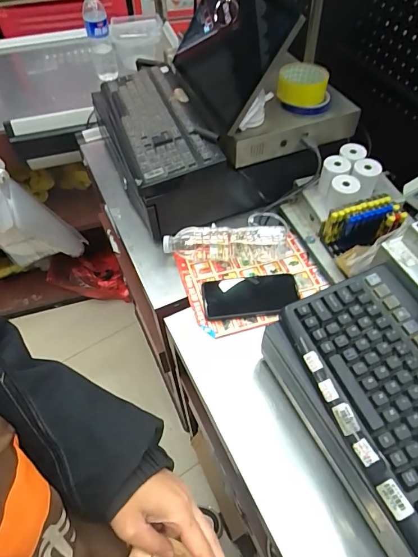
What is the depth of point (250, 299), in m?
0.65
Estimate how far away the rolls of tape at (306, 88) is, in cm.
67.2
